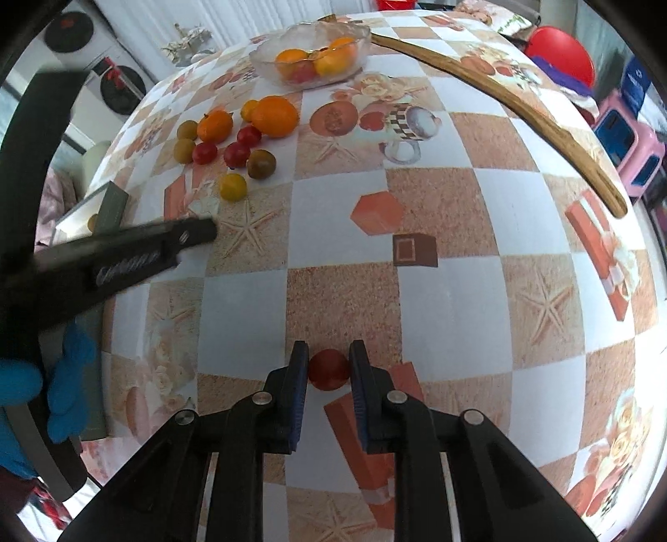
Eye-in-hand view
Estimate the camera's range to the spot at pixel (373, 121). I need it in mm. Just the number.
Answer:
171
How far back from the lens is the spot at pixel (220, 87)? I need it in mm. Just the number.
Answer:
259
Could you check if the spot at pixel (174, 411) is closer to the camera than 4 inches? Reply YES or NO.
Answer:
NO
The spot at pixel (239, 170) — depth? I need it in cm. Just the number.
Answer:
18.6
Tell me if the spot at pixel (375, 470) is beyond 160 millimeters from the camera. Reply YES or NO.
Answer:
NO
